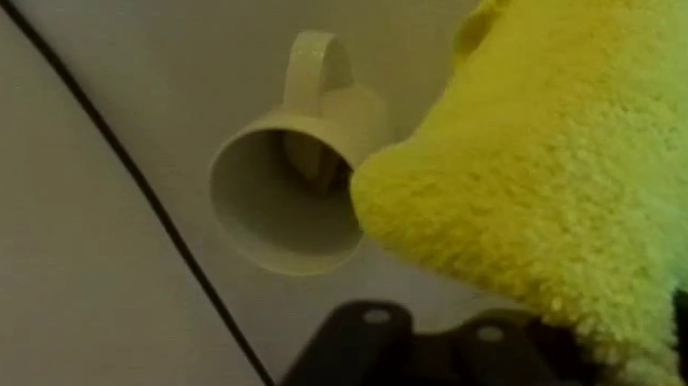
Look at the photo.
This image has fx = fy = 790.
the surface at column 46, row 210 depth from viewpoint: 22.6 in
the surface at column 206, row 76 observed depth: 19.5 in
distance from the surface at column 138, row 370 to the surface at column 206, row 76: 9.6 in
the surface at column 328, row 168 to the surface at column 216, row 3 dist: 4.5 in
